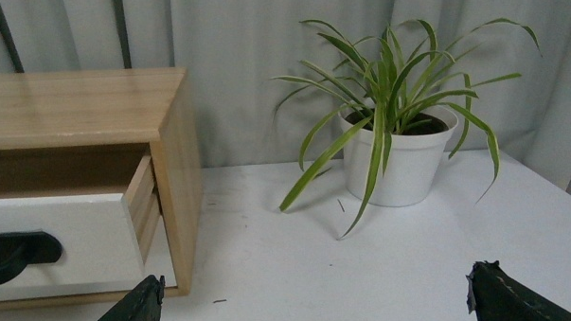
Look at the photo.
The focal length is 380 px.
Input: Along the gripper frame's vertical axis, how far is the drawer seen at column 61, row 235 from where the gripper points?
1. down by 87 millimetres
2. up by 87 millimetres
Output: 1.
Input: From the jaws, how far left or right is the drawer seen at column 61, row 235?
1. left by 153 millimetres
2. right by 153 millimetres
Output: 1.
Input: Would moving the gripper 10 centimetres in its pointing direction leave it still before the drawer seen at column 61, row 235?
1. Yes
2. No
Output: 1.
